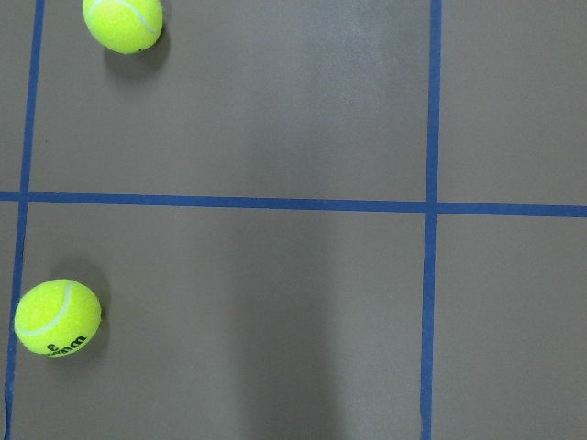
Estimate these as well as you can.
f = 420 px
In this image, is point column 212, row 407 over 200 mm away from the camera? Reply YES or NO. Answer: YES.
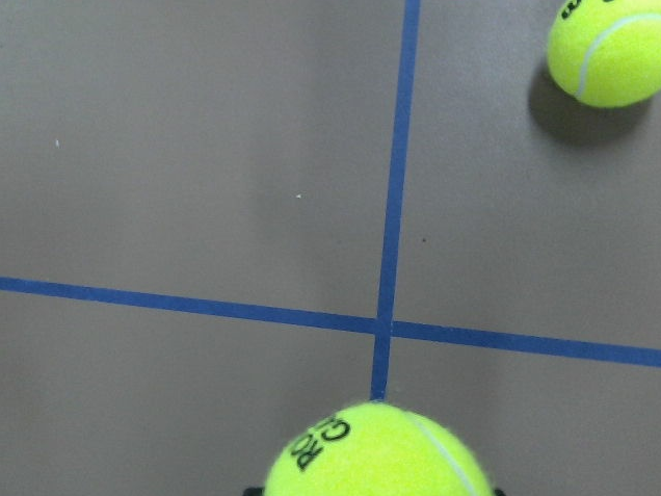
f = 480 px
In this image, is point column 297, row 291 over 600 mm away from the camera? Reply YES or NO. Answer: NO.
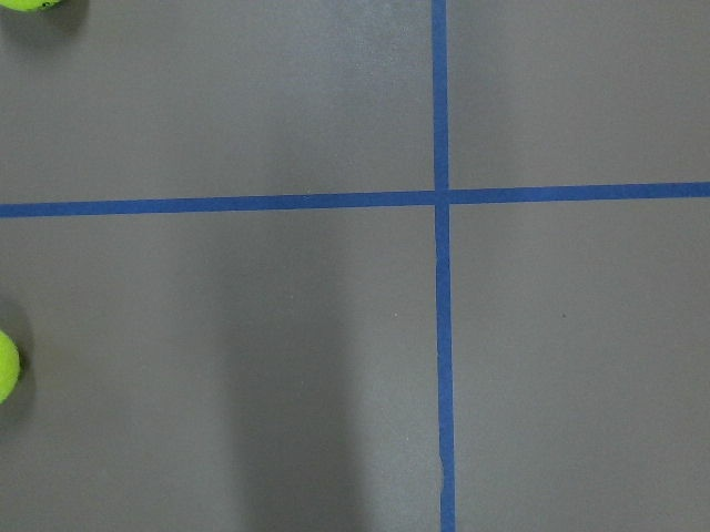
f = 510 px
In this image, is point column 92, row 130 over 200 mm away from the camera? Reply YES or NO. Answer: YES.
